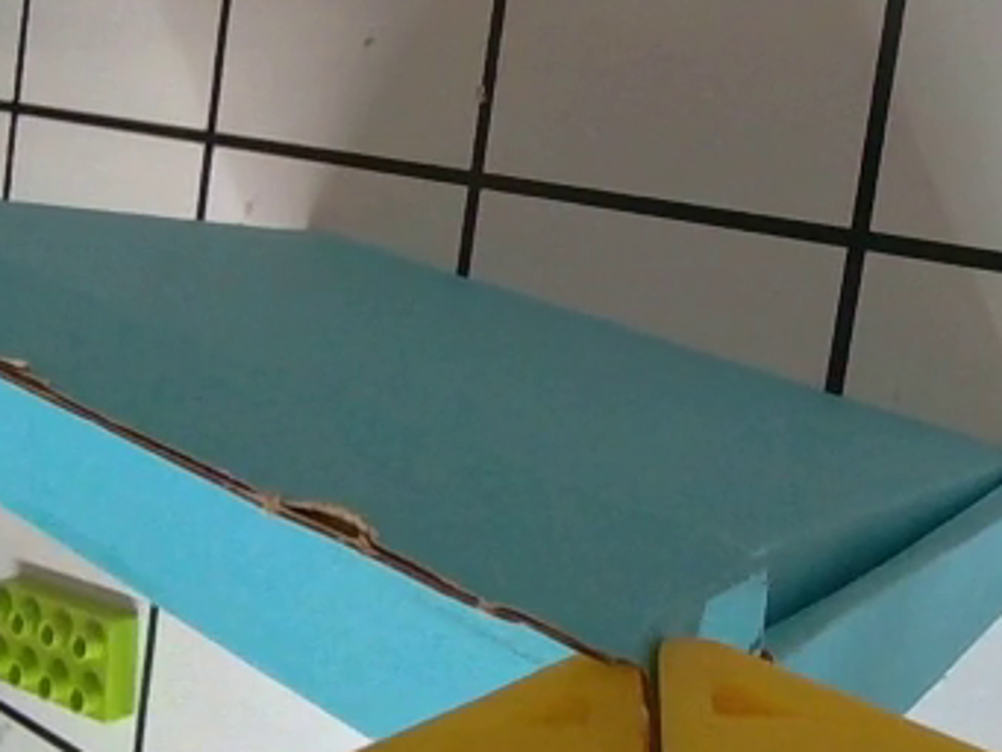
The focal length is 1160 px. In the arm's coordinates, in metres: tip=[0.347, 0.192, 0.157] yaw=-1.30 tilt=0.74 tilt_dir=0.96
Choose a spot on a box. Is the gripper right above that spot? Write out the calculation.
Box: pixel (365, 389)
Going straight down, the gripper lands at: (855, 605)
Error right in the image ≈ -0.060 m
Error up in the image ≈ 0.026 m
Image right, in the arm's axes = (cos(yaw), sin(yaw)) = (cos(-1.30), sin(-1.30)) = (0.267, -0.964)
Image up, in the arm's axes = (-sin(yaw), cos(yaw)) = (0.964, 0.267)
Move = error right × image right + error up × image up = -0.060 × (0.267, -0.964) + 0.026 × (0.964, 0.267) = (0.009, 0.065) m
Goal = tip + move = (0.347, 0.192) + (0.009, 0.065) = (0.356, 0.257) m
Distance to move = √(0.009² + 0.065²) = 0.066 m
Lined up (within 0.02 m)? 0.066 ≥ 0.02, so no
